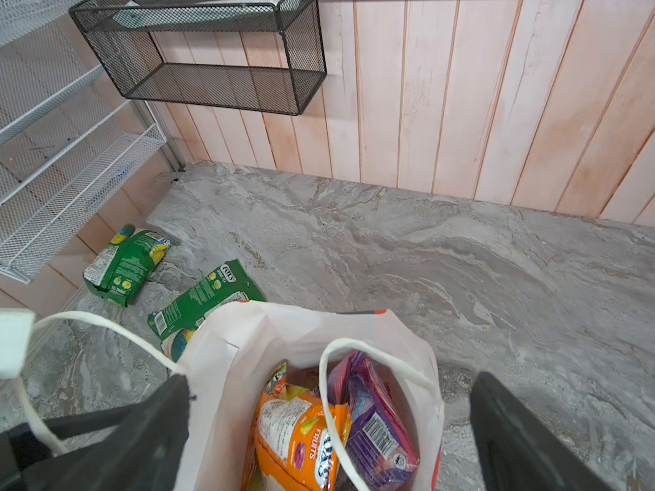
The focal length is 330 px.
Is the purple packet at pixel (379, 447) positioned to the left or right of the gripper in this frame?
The side of the gripper that the purple packet at pixel (379, 447) is on is the right.
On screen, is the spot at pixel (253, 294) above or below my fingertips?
In the picture, the spot at pixel (253, 294) is above the fingertips.
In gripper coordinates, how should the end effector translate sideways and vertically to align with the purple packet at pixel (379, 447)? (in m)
The sideways and vertical offset from the gripper's axis to the purple packet at pixel (379, 447) is 0.043 meters right and 0.196 meters down.
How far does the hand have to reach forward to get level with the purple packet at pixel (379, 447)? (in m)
The approach depth from the fingertips to the purple packet at pixel (379, 447) is about 0.092 meters.
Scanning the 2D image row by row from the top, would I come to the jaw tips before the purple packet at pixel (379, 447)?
Yes.
